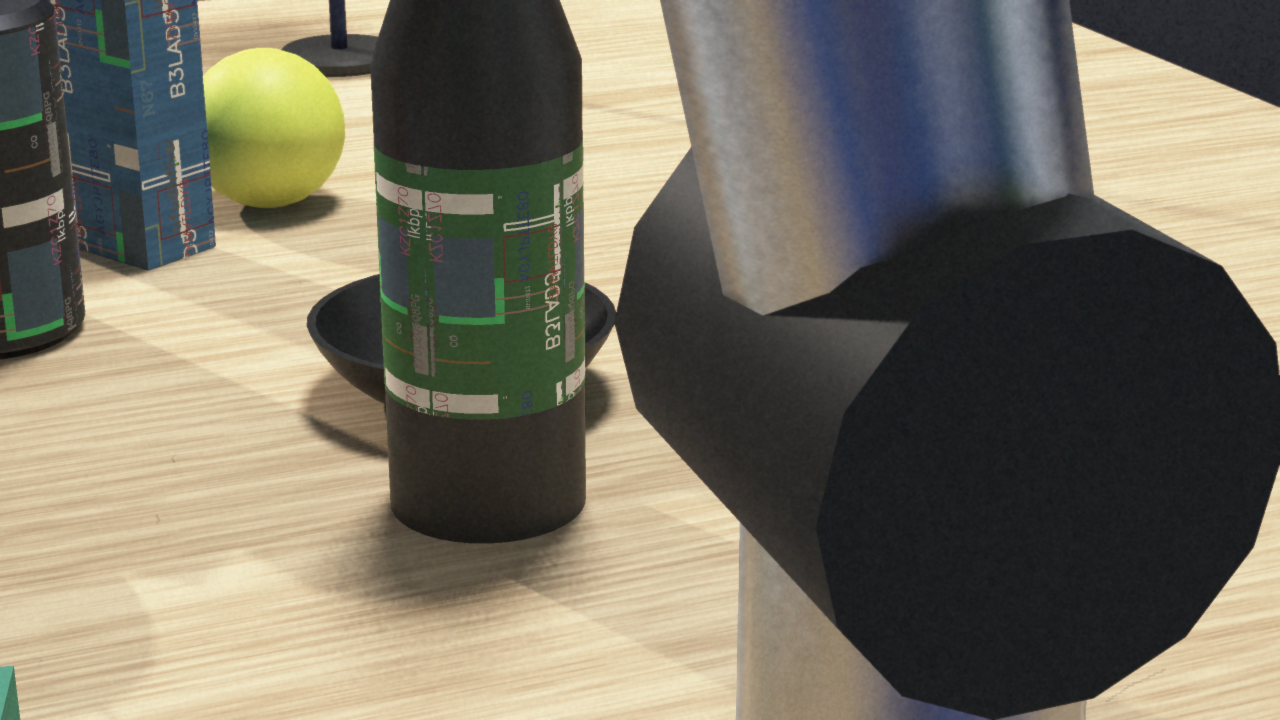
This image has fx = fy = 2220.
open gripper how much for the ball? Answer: 0.057 m
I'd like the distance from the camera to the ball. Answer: 0.902 m
